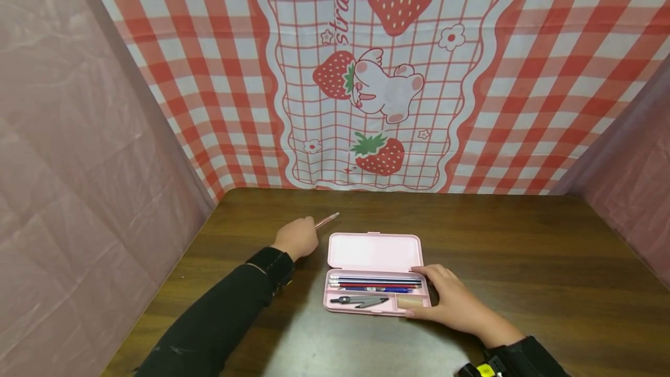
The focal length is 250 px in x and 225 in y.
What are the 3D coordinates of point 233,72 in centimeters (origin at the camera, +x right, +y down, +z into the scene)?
(-20.6, -27.5, 54.6)

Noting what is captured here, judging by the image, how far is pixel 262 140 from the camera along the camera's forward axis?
675mm

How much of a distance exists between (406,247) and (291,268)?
253 millimetres

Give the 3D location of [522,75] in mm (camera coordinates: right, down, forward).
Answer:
(371, -237, 487)

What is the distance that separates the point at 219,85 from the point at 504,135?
0.66 metres

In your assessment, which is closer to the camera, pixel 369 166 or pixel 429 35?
pixel 429 35

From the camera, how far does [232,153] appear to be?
2.346 ft

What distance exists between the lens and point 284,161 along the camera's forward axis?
72.1cm

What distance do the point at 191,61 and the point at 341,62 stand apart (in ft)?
1.04

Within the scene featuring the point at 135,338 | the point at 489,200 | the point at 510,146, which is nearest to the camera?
the point at 135,338

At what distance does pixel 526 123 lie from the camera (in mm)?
552

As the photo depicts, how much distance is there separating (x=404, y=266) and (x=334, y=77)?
0.47 meters

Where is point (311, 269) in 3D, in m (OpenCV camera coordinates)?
(-0.038, 0.201, 0.561)

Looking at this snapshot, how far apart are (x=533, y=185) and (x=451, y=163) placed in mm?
230

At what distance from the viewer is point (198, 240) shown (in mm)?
641

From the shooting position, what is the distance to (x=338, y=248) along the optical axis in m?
0.56

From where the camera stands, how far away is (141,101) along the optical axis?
48.8 centimetres

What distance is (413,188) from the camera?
72.6 cm

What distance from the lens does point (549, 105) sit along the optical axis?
1.727 ft

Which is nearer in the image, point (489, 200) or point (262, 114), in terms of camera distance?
point (262, 114)

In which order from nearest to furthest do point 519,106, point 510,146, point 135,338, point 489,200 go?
point 135,338 < point 519,106 < point 510,146 < point 489,200

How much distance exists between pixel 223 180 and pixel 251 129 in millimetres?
219

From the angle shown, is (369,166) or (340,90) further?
(369,166)
